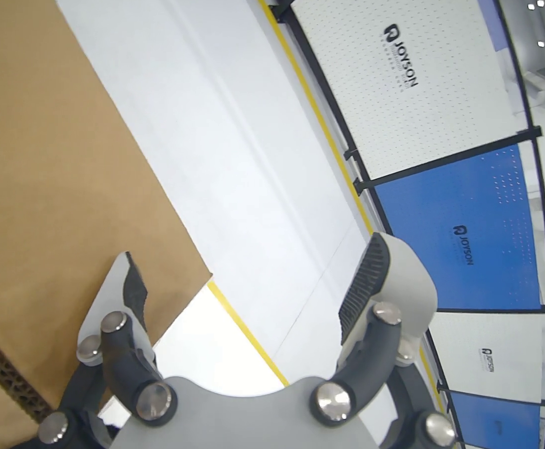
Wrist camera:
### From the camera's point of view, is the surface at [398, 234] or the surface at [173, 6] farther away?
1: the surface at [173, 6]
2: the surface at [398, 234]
2

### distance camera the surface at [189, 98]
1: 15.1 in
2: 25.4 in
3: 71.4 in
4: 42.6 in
4

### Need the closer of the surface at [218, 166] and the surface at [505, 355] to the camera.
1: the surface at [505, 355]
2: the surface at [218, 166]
2

